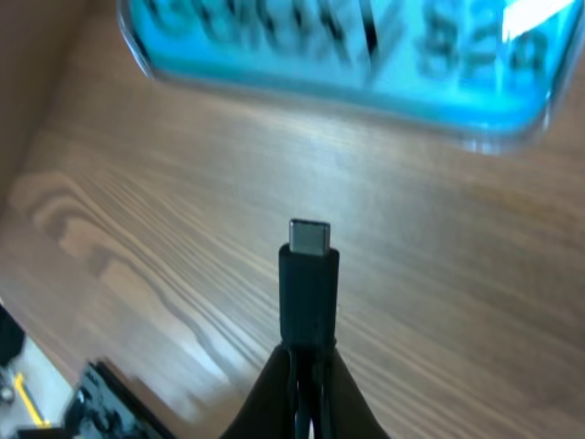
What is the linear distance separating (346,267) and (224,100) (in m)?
0.270

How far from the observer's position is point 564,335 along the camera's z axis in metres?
0.277

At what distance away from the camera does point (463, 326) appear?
311mm

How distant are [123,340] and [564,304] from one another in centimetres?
47.5

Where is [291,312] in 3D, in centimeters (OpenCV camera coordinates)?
(0.0, 2.1, 8.9)

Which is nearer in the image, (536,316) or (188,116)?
(536,316)

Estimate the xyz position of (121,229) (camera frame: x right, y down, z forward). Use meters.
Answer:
(-0.233, 0.014, 0.546)

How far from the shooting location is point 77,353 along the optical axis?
0.541 meters

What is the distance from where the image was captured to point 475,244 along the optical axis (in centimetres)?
31.9

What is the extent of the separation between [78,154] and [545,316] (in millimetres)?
659

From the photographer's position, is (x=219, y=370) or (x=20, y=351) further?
(x=20, y=351)

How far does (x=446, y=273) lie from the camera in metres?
0.326

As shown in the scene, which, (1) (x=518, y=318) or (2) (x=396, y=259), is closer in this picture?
(1) (x=518, y=318)

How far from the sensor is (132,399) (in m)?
0.467

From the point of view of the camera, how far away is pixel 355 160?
1.279ft

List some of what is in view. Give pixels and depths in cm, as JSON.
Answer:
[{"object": "plug", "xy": [311, 287], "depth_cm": 8.7}]

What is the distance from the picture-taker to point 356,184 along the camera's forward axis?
1.261 feet

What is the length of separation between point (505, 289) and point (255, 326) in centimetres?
23.7
